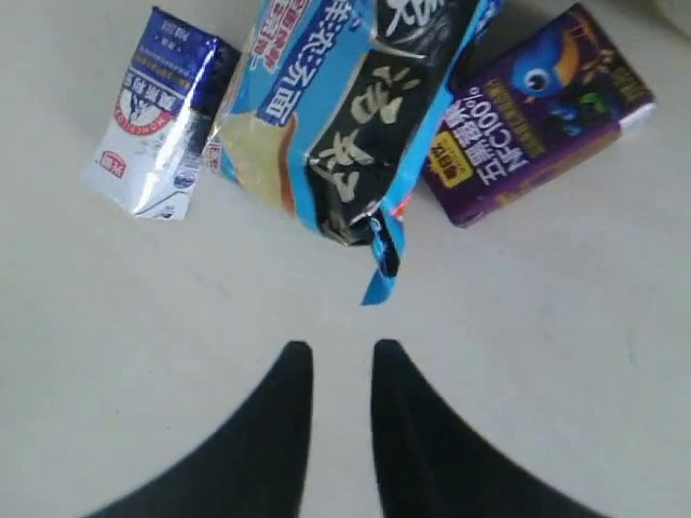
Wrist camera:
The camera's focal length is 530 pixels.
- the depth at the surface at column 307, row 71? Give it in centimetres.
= 21.2
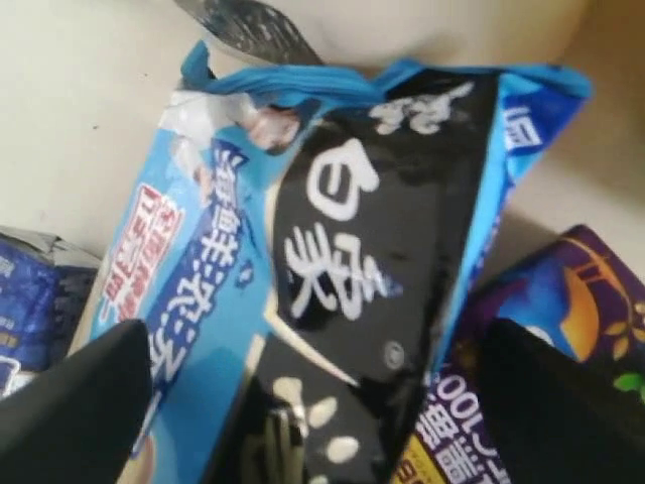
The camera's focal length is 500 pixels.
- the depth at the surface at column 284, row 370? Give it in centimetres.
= 9.1
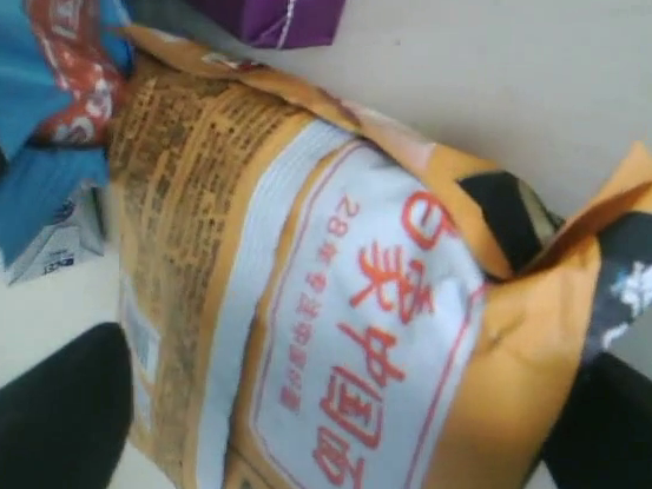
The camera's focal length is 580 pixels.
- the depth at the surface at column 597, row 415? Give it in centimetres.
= 10.3
